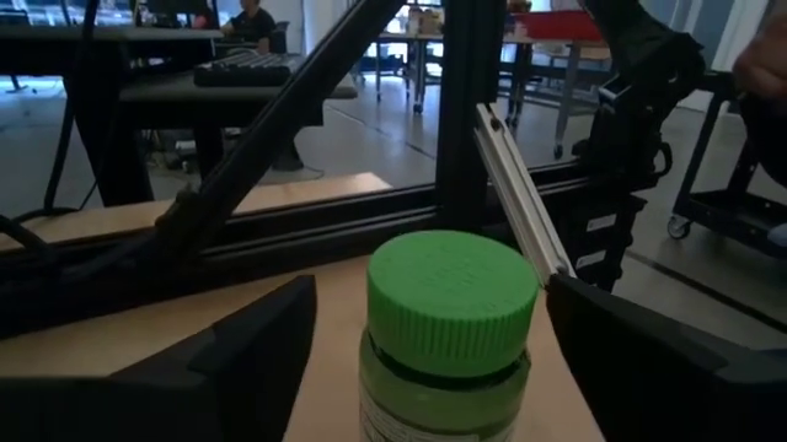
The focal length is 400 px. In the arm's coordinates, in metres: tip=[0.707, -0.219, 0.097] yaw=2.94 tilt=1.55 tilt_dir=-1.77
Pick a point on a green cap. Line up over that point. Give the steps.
Green cap: at (451, 306)
Going straight down, the gripper lands at: (433, 293)
Gap right in the image: about 0.001 m
Gap up in the image: about -0.022 m
Image right, in the arm's axes = (cos(yaw), sin(yaw)) = (cos(2.94), sin(2.94)) = (-0.980, 0.200)
Image up, in the arm's axes = (-sin(yaw), cos(yaw)) = (-0.200, -0.980)
Move = gap right * image right + gap up * image up = 0.001 * (-0.980, 0.200) + (-0.022) * (-0.200, -0.980) = (0.003, 0.022) m
Target = tip + move = (0.707, -0.219) + (0.003, 0.022) = (0.710, -0.197) m
Distance to move = sqrt(0.003^2 + 0.022^2) = 0.022 m
Lined up to begin with (within 0.02 m)? 0.022 >= 0.02, so no
